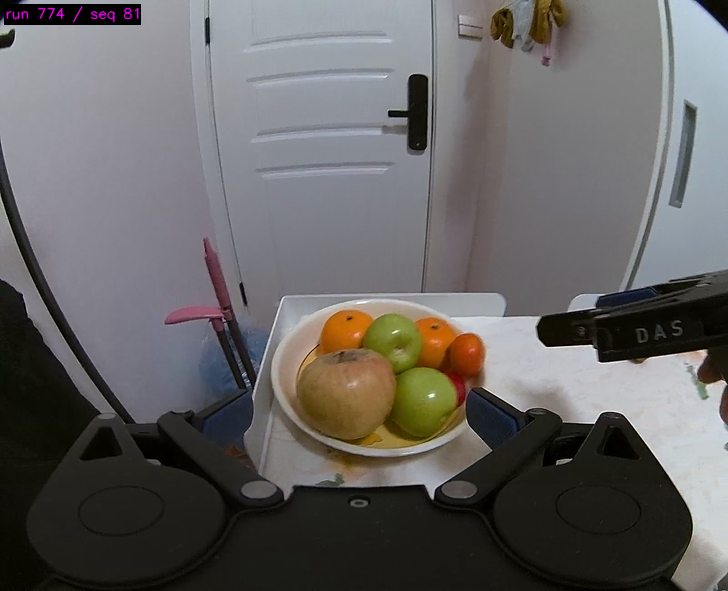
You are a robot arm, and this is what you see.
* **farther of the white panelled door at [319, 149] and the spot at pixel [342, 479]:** The white panelled door at [319, 149]
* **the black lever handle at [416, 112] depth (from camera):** 99 cm
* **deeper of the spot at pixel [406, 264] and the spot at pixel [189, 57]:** The spot at pixel [406, 264]
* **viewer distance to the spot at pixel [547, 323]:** 18 cm
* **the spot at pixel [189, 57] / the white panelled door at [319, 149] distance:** 62 cm
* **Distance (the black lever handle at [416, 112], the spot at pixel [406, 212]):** 38 cm
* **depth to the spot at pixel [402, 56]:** 88 cm
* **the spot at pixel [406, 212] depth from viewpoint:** 123 cm
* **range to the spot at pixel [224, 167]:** 110 cm
